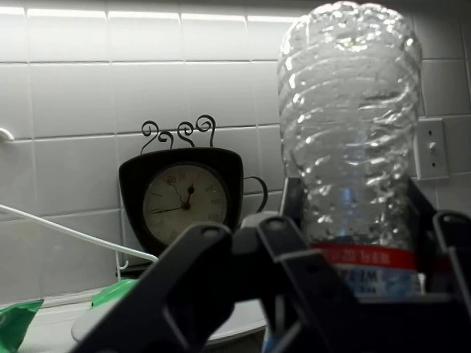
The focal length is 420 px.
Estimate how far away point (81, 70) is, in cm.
65.8
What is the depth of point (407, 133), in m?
0.148
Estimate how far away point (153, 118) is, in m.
0.682
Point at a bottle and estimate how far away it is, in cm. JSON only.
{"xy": [350, 50], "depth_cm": 14.8}
